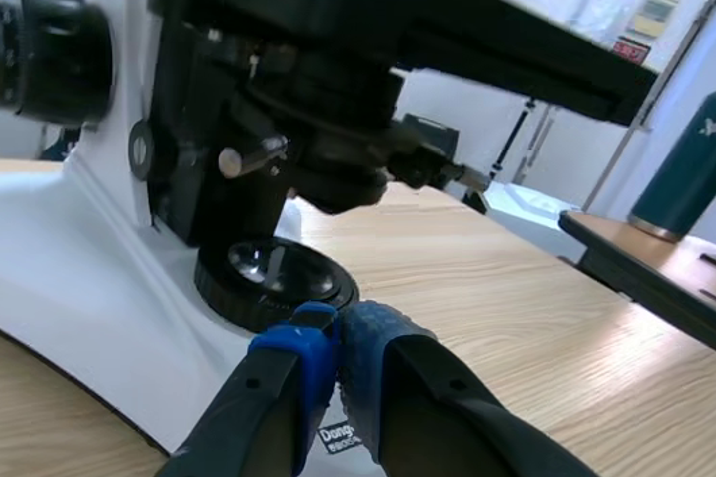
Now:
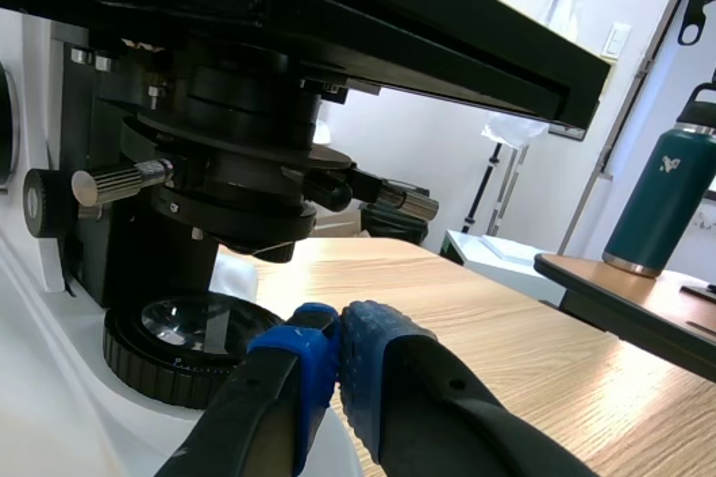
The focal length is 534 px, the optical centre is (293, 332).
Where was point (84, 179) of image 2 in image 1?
[230, 154]
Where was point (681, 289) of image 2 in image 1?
[701, 257]
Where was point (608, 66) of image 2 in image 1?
[656, 77]
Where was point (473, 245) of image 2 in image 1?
[498, 193]
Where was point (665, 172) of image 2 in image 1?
[705, 135]
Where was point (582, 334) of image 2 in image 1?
[596, 294]
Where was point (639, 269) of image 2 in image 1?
[662, 233]
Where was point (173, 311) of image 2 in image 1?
[256, 254]
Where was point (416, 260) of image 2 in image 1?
[443, 208]
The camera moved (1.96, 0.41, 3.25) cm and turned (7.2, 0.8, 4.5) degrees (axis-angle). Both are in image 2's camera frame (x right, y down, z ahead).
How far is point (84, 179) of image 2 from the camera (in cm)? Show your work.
Match in image 1: (230, 154)
Lens distortion: small
Corrected for the turn = (230, 154) rotated by (-7.2, -0.8, -4.5) degrees = (214, 231)
Parallax in x = 214 − 84 = 130 px
Pixels from centre = 214 − 293 = -79 px
Depth = (focal length × move right − pixels from centre × move ahead) / parallax = (534 × 1.96 − (-79) × 3.25) / 130 = (1046.64 − (-256.75)) / 130 = 1303.39 / 130 = 10.0 cm
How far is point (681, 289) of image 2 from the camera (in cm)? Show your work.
Match in image 1: (701, 257)
Lens distortion: small
Corrected for the turn = (701, 257) rotated by (-7.2, -0.8, -4.5) degrees = (680, 294)
Parallax in y = 294 − 289 = 5 px, too small to triangulate
Estimated depth ≈ 88.1 cm
